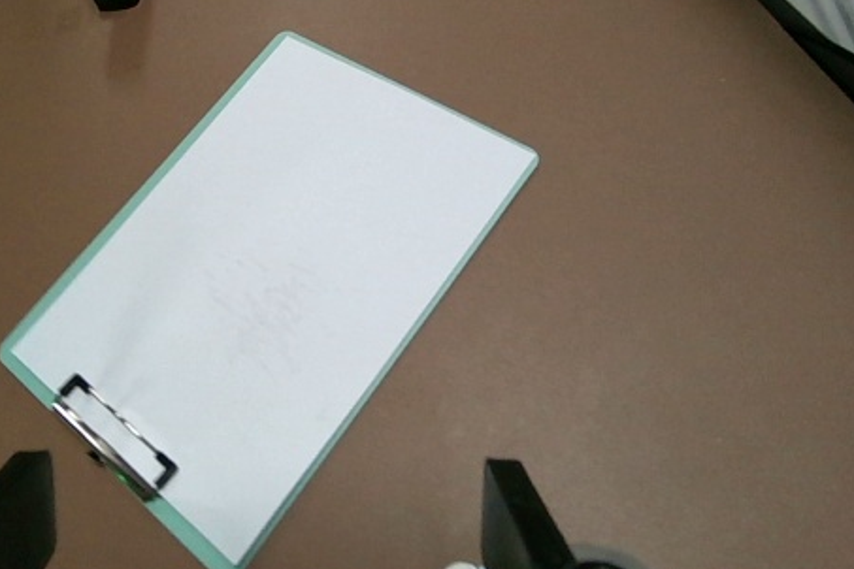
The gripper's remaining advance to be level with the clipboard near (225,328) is 28.4cm.
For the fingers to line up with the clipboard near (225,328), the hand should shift 4.7cm left.
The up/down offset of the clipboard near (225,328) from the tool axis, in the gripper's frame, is 4.8cm down.
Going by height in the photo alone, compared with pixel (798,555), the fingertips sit higher.
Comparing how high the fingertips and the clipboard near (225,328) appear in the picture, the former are lower.
